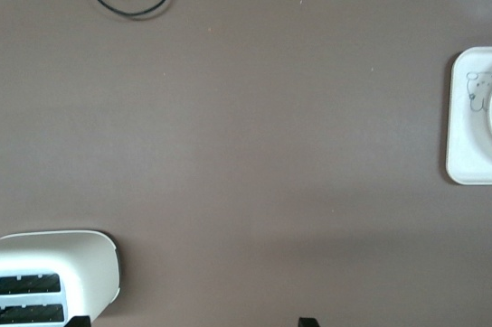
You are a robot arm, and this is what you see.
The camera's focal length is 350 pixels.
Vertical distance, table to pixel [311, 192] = 0.0 cm.
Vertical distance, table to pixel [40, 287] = 13.0 cm.
